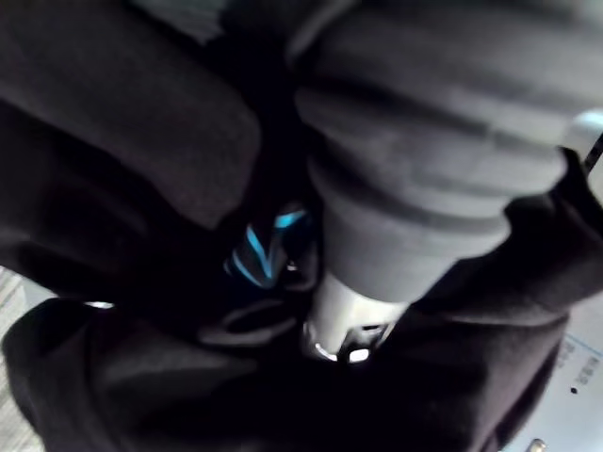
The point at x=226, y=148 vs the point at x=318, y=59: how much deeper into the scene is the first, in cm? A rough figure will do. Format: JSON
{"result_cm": 4}
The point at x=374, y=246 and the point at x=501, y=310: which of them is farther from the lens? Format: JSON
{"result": "point at x=501, y=310"}
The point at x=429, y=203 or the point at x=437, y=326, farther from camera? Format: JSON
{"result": "point at x=437, y=326"}
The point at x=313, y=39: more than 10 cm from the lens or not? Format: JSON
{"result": false}
